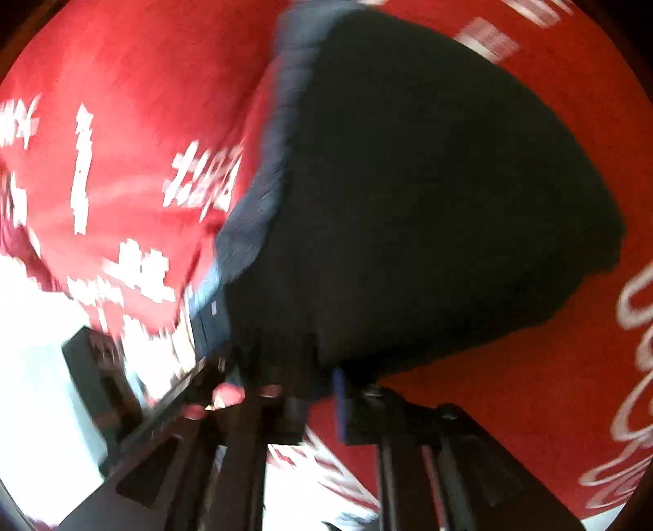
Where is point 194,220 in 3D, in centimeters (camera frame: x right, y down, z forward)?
(-22.6, -10.2, 39.7)

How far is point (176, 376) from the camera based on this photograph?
0.997 metres

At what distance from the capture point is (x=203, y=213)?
0.393 metres

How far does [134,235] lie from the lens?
37.3 centimetres

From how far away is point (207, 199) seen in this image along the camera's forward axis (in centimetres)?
36.2

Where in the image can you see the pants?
(428,184)

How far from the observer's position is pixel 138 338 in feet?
3.347

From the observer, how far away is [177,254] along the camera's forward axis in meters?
0.458

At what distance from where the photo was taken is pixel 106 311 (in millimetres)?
789

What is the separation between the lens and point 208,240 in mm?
449
